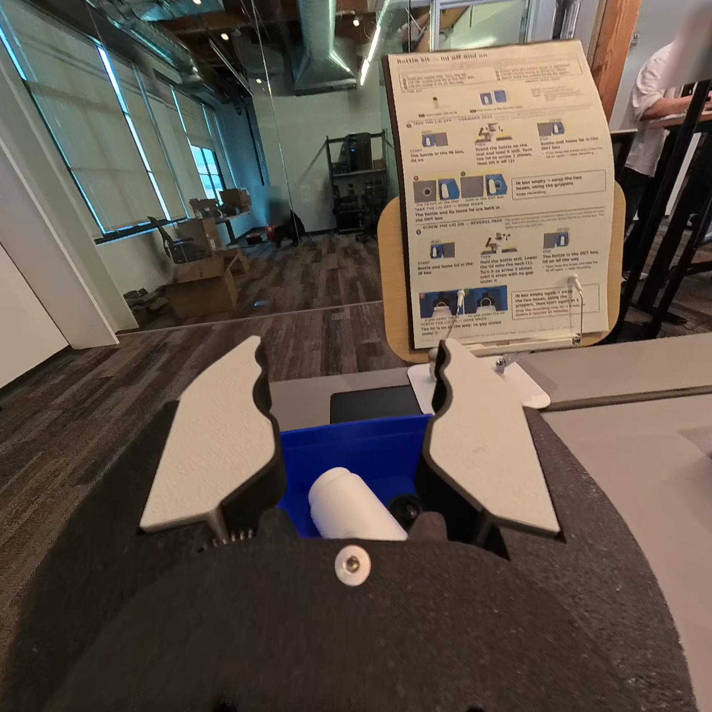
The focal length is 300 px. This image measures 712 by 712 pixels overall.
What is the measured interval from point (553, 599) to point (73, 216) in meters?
3.626

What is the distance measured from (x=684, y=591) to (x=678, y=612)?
24mm

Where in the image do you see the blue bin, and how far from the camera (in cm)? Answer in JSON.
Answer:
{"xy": [354, 439], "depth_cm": 38.8}

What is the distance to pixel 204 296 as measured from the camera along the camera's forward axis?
10.043ft

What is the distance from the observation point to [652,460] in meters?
0.407

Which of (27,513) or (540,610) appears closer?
(540,610)

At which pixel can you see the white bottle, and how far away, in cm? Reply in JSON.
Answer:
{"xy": [352, 504], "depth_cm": 31.9}

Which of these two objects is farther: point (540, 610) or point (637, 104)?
point (637, 104)

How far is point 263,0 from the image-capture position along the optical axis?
3.409 m

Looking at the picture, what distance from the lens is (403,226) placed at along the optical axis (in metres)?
0.411

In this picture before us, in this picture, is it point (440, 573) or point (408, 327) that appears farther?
point (408, 327)

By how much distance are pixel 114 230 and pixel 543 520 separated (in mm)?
4767

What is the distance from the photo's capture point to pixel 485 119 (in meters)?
0.412

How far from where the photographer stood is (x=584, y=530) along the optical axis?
5.9 centimetres

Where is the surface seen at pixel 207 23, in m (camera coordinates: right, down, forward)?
(-1.988, -4.449, 3.998)

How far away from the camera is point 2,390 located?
7.299ft

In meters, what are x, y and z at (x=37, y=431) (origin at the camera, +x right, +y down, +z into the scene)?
(-1.882, 0.444, 1.766)

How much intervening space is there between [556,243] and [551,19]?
168.32 inches

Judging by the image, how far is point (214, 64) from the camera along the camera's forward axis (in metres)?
4.963
